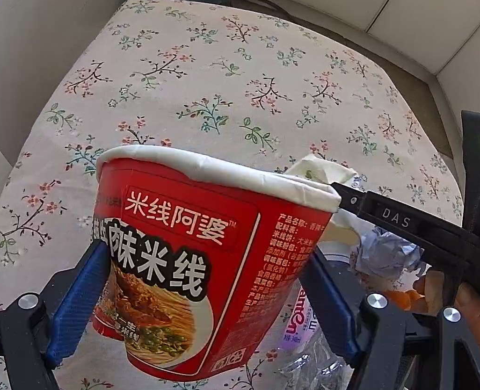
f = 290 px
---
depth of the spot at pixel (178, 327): 9.2 cm
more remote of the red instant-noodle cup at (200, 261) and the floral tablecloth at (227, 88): The floral tablecloth
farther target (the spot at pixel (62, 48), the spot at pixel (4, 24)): The spot at pixel (62, 48)
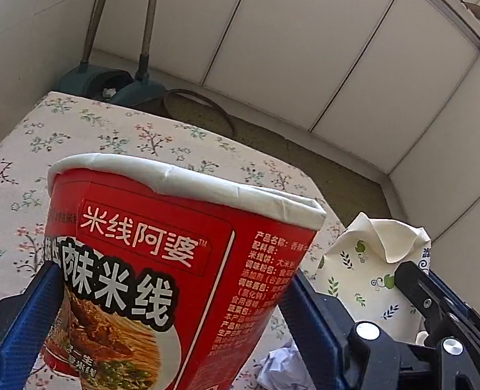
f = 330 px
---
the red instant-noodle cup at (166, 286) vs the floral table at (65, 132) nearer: The red instant-noodle cup
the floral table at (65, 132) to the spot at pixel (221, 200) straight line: 38.1 cm
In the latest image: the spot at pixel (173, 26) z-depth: 86.5 cm
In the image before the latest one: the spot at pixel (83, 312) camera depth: 7.7 cm
